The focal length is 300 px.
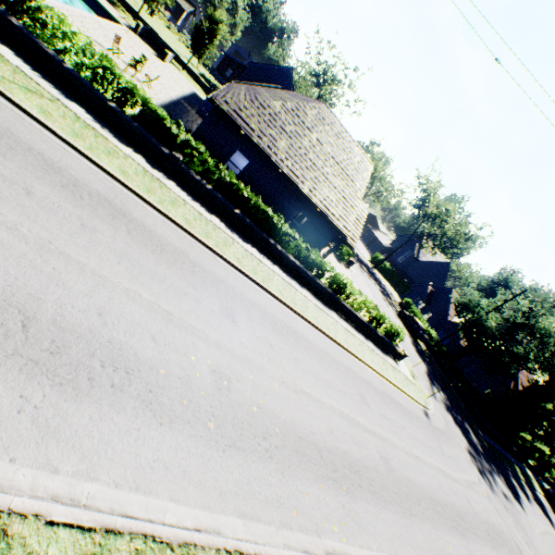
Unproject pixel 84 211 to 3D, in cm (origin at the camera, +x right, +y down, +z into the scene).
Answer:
(-516, -177, 787)

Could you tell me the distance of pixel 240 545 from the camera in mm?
5272

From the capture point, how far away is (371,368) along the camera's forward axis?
17.0m

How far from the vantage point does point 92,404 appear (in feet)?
16.6

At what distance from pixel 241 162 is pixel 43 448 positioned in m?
26.6

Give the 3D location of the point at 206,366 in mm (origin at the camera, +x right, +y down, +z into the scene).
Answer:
(-1807, 2275, 7568)

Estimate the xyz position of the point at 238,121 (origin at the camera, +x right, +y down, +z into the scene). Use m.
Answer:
(-1.99, -7.91, 14.93)

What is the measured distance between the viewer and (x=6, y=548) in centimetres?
335

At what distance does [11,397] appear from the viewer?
4.31m

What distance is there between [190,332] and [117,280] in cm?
221

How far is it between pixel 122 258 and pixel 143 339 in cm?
247

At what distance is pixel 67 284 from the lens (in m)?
6.11

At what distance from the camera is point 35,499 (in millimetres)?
3847

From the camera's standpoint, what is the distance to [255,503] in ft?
20.2

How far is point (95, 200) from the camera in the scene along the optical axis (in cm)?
851

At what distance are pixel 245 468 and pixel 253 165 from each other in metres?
14.3

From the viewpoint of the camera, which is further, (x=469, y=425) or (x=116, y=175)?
(x=469, y=425)

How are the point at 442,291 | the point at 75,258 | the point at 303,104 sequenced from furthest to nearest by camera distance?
1. the point at 442,291
2. the point at 303,104
3. the point at 75,258

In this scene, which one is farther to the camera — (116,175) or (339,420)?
(339,420)

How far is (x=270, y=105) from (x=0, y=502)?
1800 cm

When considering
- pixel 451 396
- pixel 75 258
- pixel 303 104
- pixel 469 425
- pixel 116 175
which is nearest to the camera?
pixel 75 258

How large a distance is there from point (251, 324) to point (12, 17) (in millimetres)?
13373

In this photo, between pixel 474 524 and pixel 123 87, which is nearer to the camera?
pixel 123 87
